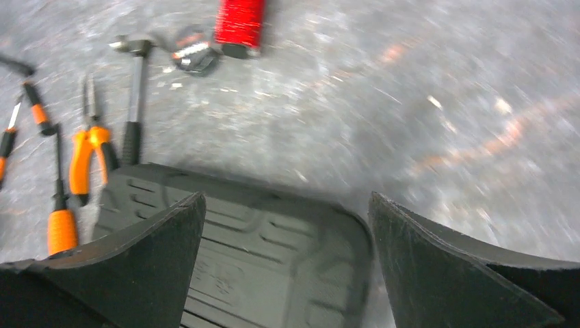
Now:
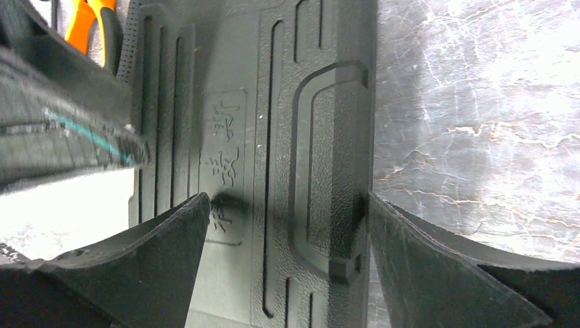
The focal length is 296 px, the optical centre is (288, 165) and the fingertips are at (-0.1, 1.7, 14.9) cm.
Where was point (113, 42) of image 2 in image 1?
[111, 165]
